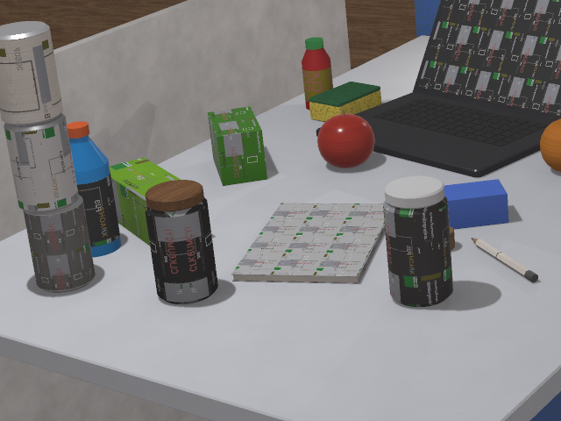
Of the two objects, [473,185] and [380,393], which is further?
[473,185]

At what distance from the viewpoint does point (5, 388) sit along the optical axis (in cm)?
222.5

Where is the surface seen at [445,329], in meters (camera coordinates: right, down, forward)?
(0.181, 0.130, 1.535)

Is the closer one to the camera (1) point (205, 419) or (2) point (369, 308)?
(2) point (369, 308)

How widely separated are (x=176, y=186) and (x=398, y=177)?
444 millimetres

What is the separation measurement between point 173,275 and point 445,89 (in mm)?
791

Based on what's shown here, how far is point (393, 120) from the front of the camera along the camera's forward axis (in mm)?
2190

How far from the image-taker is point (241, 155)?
79.44 inches

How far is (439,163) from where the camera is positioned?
200.0cm

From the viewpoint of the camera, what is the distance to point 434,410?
1374mm

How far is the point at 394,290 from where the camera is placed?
5.249ft

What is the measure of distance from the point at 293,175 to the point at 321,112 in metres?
0.245

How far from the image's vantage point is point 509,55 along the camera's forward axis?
219.7 centimetres

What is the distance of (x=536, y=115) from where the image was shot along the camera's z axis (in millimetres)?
2138

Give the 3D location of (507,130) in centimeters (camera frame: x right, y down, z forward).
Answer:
(33.9, -12.0, 209.2)

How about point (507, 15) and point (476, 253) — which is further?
point (507, 15)

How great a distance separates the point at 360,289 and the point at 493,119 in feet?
1.942
